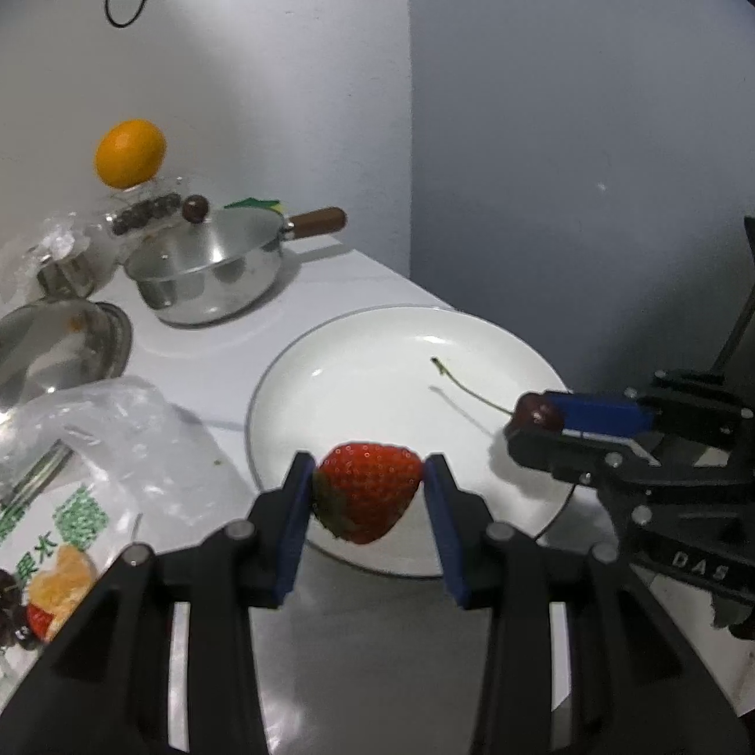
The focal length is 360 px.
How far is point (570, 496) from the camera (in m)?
0.141
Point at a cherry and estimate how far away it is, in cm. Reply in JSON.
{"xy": [537, 412], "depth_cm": 14.2}
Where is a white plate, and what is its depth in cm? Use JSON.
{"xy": [369, 360], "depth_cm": 24.6}
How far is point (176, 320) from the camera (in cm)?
29.4
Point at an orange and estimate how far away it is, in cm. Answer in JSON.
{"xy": [130, 153], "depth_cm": 27.9}
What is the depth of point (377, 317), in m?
0.250
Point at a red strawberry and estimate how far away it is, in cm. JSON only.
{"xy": [366, 490], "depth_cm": 9.8}
